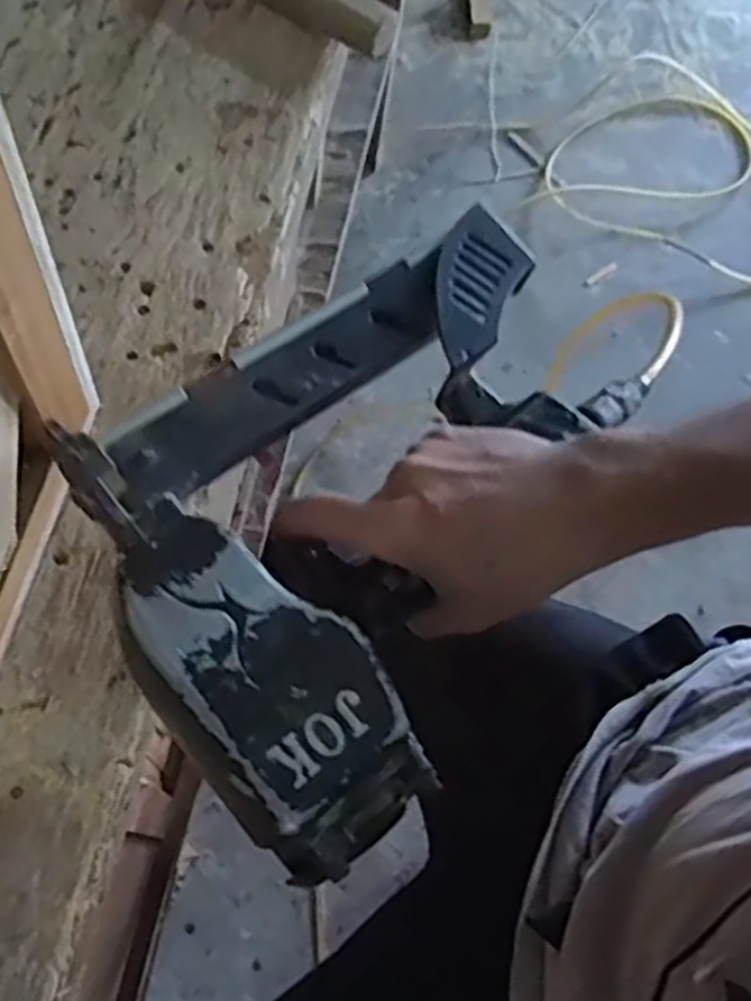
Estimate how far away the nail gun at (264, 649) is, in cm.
38.0
